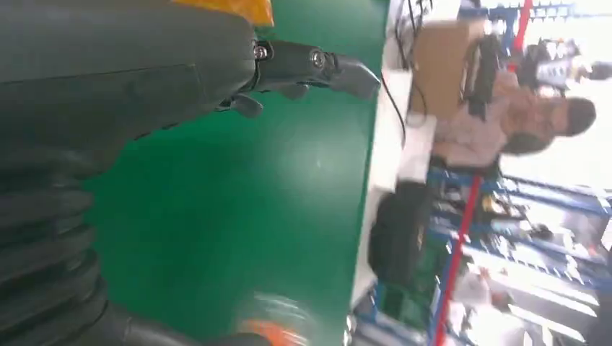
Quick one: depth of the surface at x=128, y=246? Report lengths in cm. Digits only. 26.3
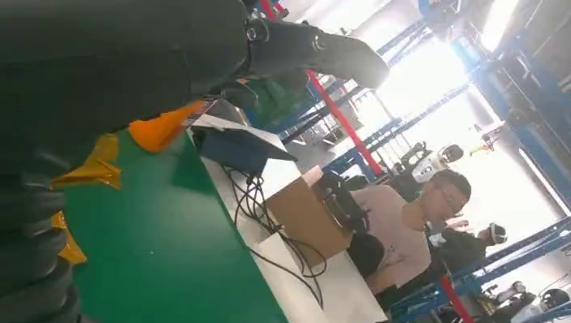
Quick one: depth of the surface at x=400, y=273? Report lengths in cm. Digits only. 137.3
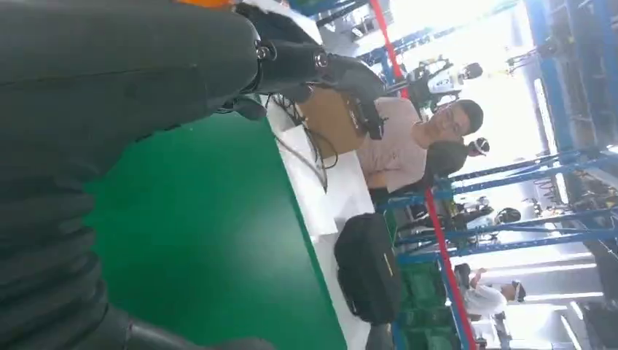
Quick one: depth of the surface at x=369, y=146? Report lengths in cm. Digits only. 149.8
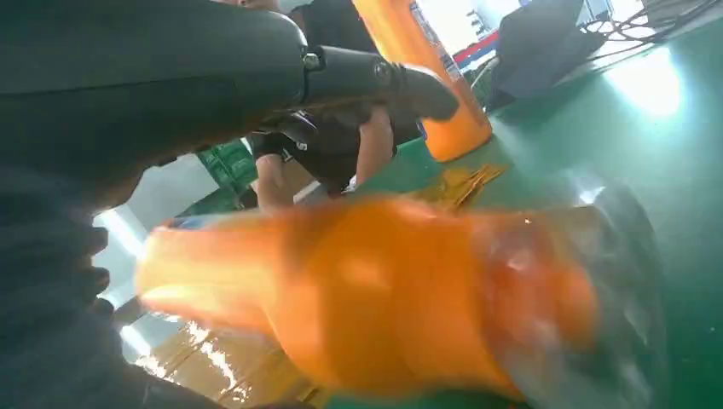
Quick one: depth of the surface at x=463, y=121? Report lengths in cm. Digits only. 43.1
